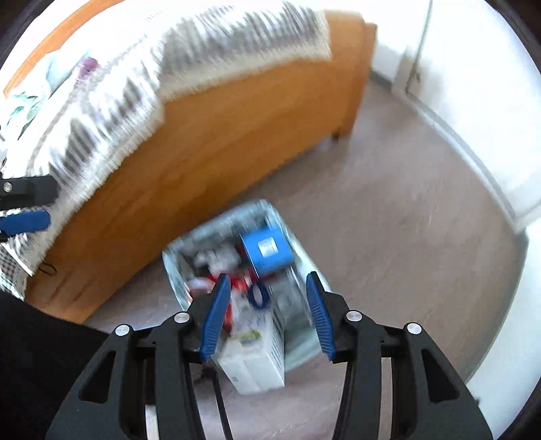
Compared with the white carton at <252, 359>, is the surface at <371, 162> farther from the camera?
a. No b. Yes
b
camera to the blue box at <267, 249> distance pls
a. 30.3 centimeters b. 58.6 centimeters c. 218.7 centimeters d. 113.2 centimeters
a
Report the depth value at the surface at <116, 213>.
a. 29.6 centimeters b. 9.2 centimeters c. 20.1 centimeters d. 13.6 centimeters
a
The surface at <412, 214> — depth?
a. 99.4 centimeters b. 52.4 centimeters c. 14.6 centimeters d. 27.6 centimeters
b
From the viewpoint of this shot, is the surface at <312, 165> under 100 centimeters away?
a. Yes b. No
a
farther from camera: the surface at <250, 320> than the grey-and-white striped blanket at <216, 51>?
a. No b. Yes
b
